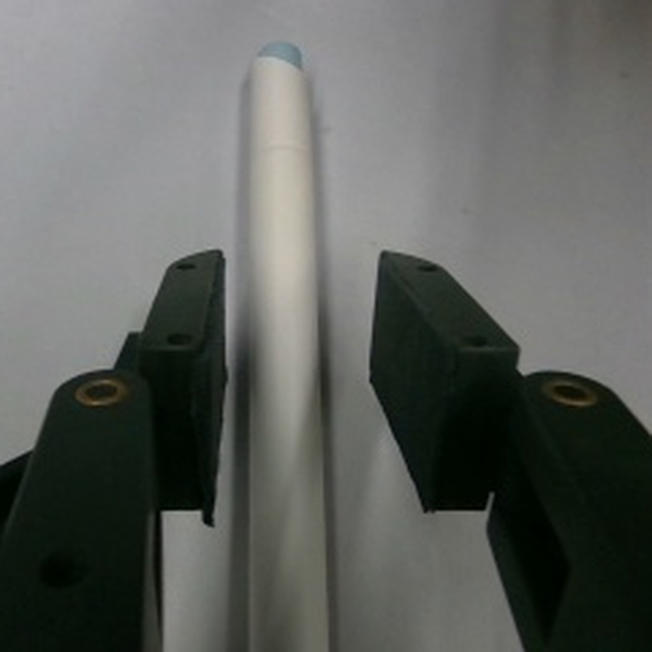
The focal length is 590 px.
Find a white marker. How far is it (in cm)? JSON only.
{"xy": [289, 482], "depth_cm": 9.8}
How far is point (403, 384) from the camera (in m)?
0.087
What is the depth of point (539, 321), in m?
0.121
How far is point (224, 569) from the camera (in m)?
0.102
